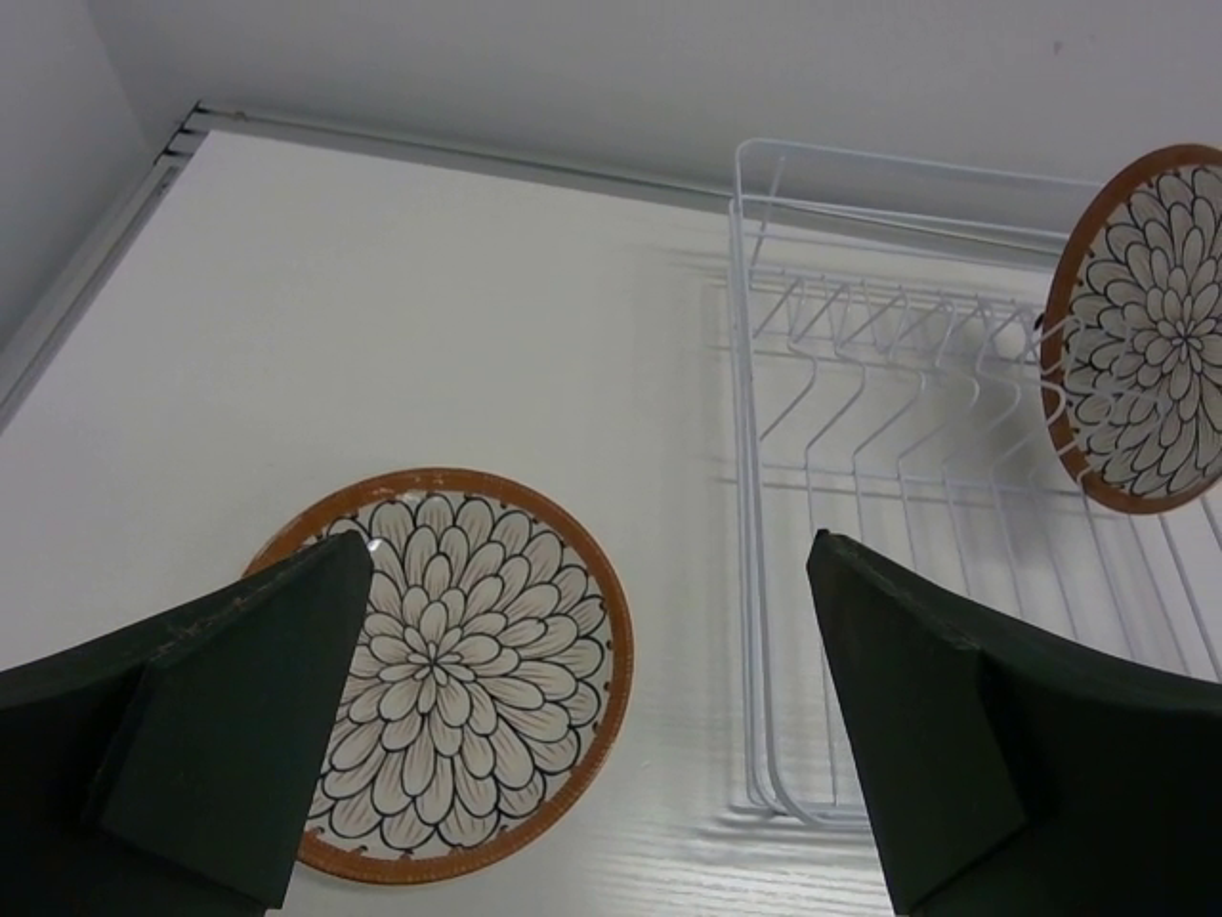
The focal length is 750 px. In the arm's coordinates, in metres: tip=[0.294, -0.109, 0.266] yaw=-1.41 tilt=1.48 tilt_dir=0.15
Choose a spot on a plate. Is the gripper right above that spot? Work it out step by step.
Plate: at (485, 692)
Going straight down, the gripper lands at: (527, 794)
Offset right in the picture ≈ -0.024 m
Offset up in the picture ≈ 0.051 m
Picture right, in the arm's axes = (cos(yaw), sin(yaw)) = (cos(-1.41), sin(-1.41)) = (0.160, -0.987)
Picture up, in the arm's axes = (-sin(yaw), cos(yaw)) = (0.987, 0.160)
Move = offset right × picture right + offset up × picture up = -0.024 × (0.160, -0.987) + 0.051 × (0.987, 0.160) = (0.046, 0.032) m
New position = tip + move = (0.294, -0.109) + (0.046, 0.032) = (0.340, -0.077) m
Length of the move = √(0.046² + 0.032²) = 0.056 m
Lined up (within 0.02 m)? 0.056 ≥ 0.02, so no
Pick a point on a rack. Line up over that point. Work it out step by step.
Rack: at (892, 428)
Going straight down, the gripper lands at: (527, 794)
Offset right in the picture ≈ 0.237 m
Offset up in the picture ≈ 0.239 m
Picture right, in the arm's axes = (cos(yaw), sin(yaw)) = (cos(-1.41), sin(-1.41)) = (0.160, -0.987)
Picture up, in the arm's axes = (-sin(yaw), cos(yaw)) = (0.987, 0.160)
Move = offset right × picture right + offset up × picture up = 0.237 × (0.160, -0.987) + 0.239 × (0.987, 0.160) = (0.274, -0.196) m
New position = tip + move = (0.294, -0.109) + (0.274, -0.196) = (0.568, -0.305) m
Length of the move = √(0.274² + (-0.196)²) = 0.337 m
Lined up before moving (within 0.02 m)? 0.337 ≥ 0.02, so no
